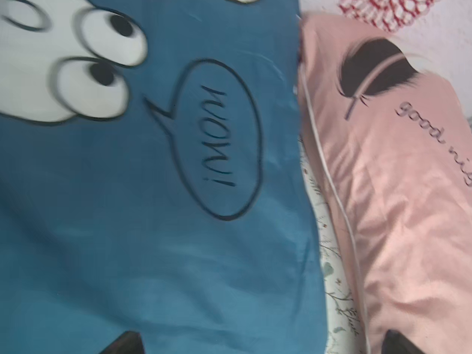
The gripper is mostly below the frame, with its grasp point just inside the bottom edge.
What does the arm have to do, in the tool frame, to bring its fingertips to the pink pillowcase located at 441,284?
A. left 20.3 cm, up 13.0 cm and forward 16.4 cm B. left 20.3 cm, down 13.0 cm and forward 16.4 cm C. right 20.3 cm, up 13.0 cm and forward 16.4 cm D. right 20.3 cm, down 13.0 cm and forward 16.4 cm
D
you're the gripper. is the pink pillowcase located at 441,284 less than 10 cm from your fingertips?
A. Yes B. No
B
